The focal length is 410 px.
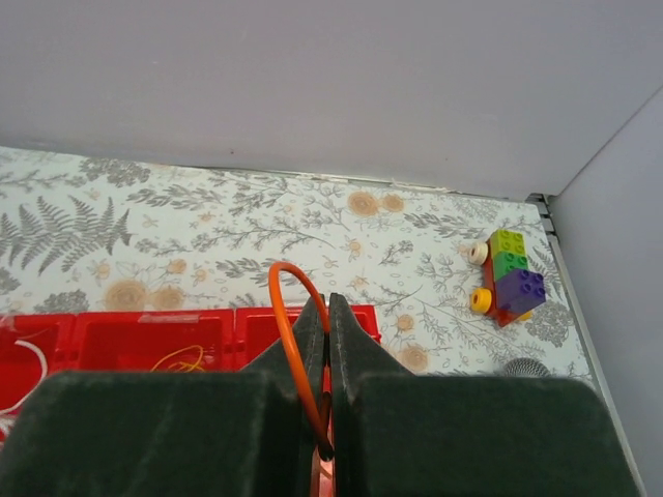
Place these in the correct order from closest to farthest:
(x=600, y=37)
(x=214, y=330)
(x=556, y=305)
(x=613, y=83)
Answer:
(x=214, y=330) → (x=600, y=37) → (x=613, y=83) → (x=556, y=305)

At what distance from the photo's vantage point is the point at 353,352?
91 millimetres

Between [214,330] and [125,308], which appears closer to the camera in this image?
[214,330]

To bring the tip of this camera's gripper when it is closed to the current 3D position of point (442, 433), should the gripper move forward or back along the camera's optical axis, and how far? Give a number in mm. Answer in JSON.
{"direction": "back", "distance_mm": 118}

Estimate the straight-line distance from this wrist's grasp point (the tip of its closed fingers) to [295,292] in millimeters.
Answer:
294

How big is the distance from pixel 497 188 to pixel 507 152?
69 mm

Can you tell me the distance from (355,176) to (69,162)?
0.350m

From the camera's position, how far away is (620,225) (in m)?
0.477

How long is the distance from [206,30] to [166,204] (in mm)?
193

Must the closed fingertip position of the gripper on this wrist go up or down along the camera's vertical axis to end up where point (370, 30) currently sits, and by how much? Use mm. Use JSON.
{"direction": "up", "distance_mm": 231}

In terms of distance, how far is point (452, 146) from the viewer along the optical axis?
1.673 feet

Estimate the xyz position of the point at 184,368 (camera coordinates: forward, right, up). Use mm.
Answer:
(375, -136, -106)

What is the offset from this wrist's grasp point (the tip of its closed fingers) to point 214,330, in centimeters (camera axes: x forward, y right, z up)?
(18.5, -9.5, -4.5)

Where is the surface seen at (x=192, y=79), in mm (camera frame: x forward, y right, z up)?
(424, -146, 182)

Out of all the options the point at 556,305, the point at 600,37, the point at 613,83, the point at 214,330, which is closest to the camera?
the point at 214,330

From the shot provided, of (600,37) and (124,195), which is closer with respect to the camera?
(600,37)

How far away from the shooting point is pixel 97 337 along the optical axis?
0.316 metres

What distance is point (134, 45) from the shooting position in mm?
392

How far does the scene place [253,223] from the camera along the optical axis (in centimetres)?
47.7

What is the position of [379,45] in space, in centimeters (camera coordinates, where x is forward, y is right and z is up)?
(39.8, 4.7, 20.5)

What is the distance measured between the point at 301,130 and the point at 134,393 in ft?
1.572

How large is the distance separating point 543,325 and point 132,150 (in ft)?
1.757

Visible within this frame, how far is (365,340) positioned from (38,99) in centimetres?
50.9

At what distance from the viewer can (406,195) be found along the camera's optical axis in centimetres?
53.9

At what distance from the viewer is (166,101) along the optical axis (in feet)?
1.463

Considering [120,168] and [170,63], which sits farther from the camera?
[120,168]

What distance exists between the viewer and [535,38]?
0.392 meters
